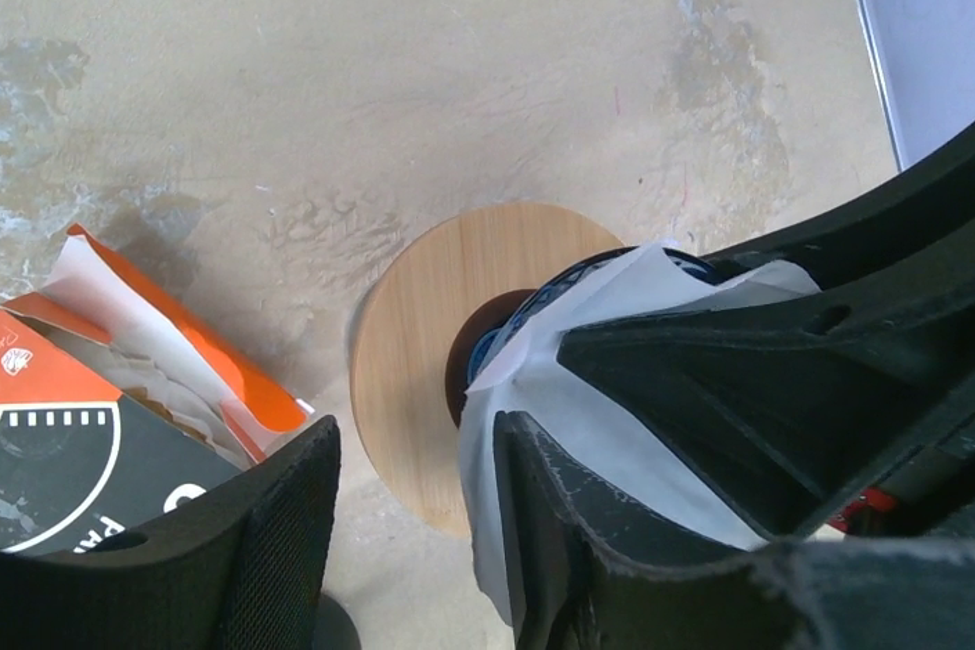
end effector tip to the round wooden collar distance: 2.8 in
